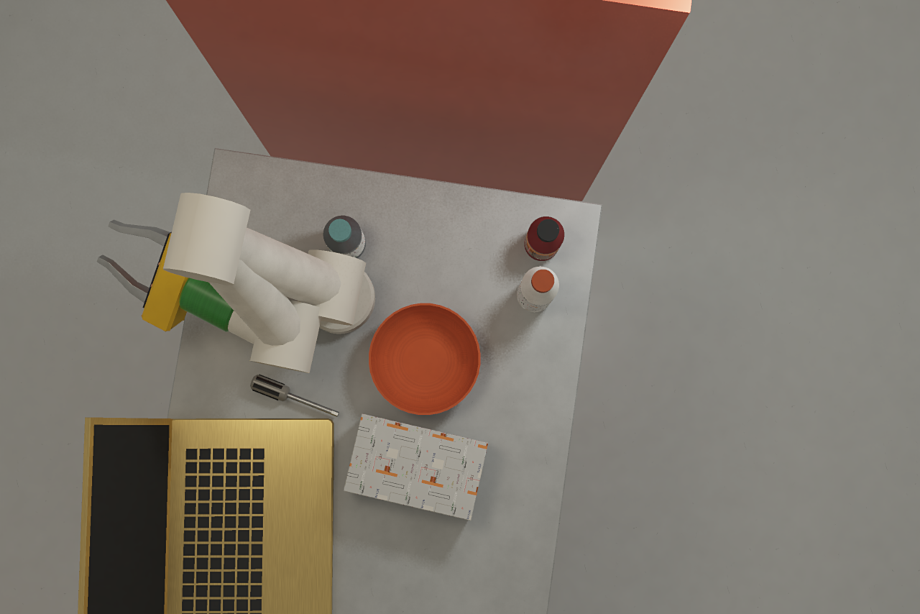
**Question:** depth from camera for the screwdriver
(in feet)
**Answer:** Around 5.0 feet.

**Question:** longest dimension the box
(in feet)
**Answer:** Around 0.6 feet.

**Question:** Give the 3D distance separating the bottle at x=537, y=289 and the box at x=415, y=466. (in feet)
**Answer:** Around 1.0 feet.

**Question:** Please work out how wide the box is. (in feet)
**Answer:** Around 0.4 feet.

